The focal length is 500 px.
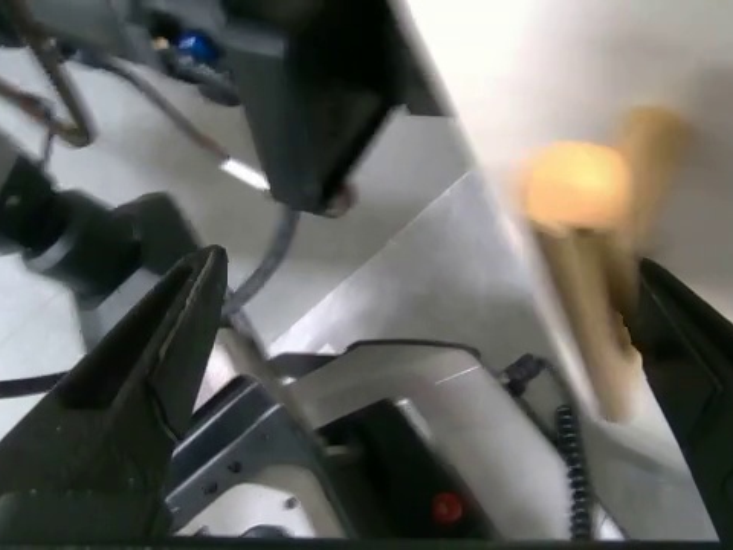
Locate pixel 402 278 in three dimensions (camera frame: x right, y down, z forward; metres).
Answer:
(0.065, 0.007, 0.902)

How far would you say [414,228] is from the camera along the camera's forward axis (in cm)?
89.0

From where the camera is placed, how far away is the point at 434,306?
2.778ft

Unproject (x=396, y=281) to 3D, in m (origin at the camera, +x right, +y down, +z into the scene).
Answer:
(0.055, 0.012, 0.909)

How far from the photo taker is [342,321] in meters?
0.939

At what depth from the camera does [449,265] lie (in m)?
0.863

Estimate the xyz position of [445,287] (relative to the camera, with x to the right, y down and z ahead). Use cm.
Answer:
(13.5, 2.2, 84.9)

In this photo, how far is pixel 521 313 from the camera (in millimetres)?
760

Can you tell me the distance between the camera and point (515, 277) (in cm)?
79.3

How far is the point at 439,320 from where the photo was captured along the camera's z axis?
0.833 metres

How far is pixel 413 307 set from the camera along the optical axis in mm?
868

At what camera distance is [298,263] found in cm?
85.4
